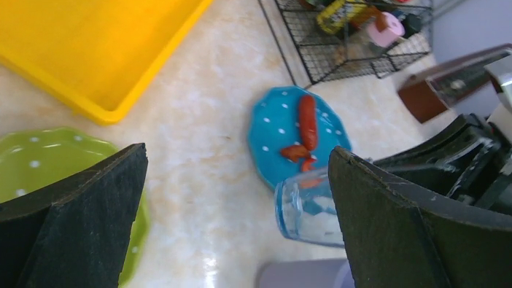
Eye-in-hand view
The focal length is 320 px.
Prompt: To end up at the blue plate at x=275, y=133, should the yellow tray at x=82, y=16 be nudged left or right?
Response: right

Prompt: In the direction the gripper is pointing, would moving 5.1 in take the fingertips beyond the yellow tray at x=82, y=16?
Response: nope

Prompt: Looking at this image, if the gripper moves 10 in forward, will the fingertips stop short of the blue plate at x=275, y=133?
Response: nope

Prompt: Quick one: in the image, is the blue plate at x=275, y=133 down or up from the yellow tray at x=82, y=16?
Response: down

